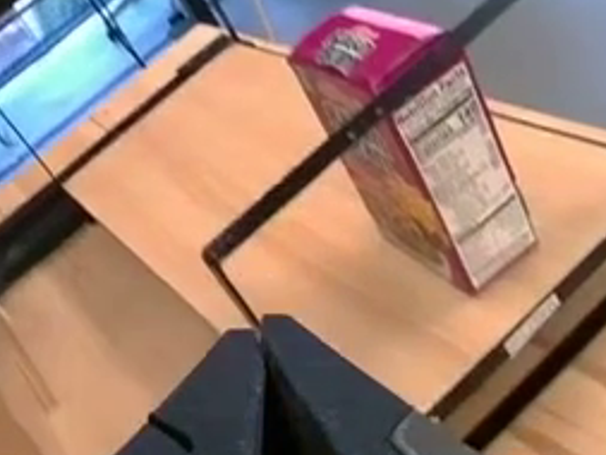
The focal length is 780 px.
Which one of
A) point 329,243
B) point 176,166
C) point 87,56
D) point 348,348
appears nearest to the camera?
point 348,348

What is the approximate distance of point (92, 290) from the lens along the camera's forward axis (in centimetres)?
58.7

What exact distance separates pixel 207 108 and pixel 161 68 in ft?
0.656

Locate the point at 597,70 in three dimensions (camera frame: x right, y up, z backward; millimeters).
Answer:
(674, 367, -1929)

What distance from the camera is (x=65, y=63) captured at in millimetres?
3260

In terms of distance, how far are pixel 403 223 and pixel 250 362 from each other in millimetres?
296

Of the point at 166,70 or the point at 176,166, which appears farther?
the point at 166,70

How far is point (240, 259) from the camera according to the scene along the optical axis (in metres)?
0.464

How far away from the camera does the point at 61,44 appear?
334.5cm

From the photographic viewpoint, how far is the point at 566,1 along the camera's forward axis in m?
2.182

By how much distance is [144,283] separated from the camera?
0.566 metres

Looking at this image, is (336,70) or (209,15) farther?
(209,15)

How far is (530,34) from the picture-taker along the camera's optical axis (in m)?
2.151

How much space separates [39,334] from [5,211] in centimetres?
19.3

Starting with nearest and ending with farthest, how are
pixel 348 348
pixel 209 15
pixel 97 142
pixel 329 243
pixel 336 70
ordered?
pixel 336 70
pixel 348 348
pixel 329 243
pixel 97 142
pixel 209 15

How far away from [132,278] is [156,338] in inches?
2.96

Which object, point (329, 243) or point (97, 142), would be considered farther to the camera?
point (97, 142)

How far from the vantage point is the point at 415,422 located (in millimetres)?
76

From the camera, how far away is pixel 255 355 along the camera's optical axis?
9.2 cm

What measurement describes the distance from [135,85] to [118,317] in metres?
0.331

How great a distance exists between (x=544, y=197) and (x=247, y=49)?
338mm

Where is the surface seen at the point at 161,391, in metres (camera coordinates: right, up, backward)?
(-0.089, -0.102, -0.479)

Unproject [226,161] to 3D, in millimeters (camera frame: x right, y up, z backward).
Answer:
(-56, 47, -548)
